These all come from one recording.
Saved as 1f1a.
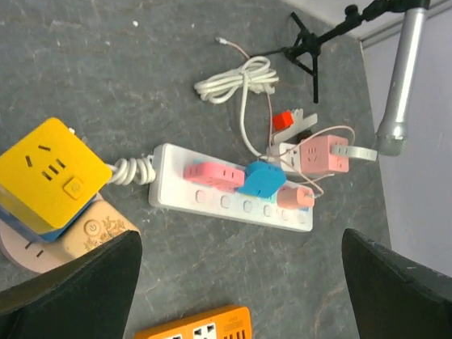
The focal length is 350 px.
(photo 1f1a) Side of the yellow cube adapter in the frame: left.
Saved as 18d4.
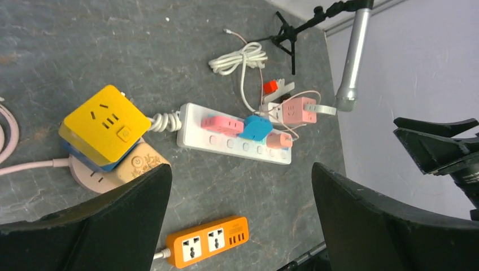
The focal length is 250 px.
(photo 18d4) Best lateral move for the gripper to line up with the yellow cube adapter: left.
